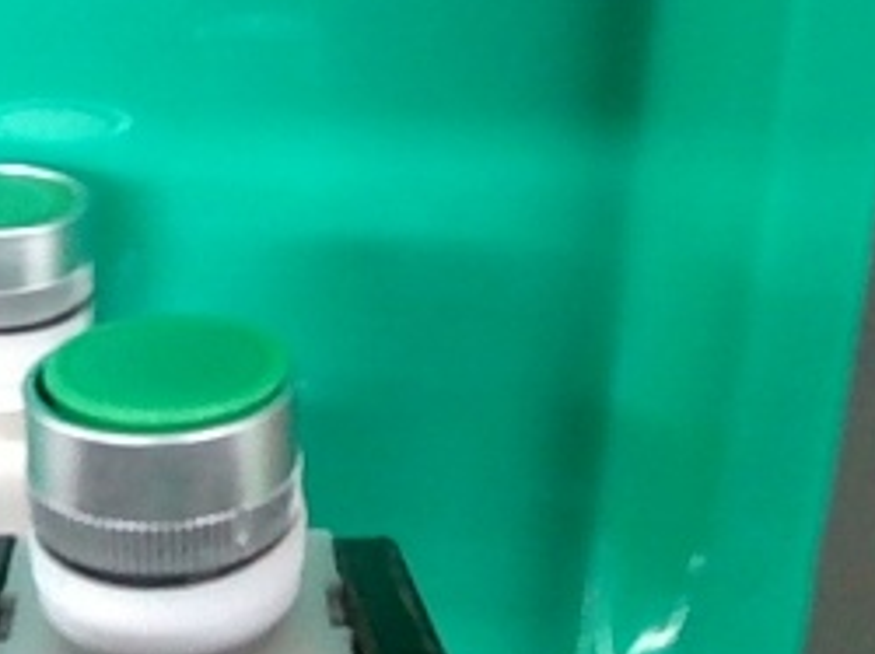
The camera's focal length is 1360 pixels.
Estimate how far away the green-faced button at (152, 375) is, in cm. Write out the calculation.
Actual size ≈ 2.5 cm
Edge pixels: (40, 375), (288, 375)
Apparent size = 288 − 40 = 248 px
Depth = focal length × actual size ÷ apparent size = 1360 × 2.5 ÷ 248 = 13.7 cm
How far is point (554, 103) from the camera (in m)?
0.201
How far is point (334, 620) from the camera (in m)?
0.140
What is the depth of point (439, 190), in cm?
20.6
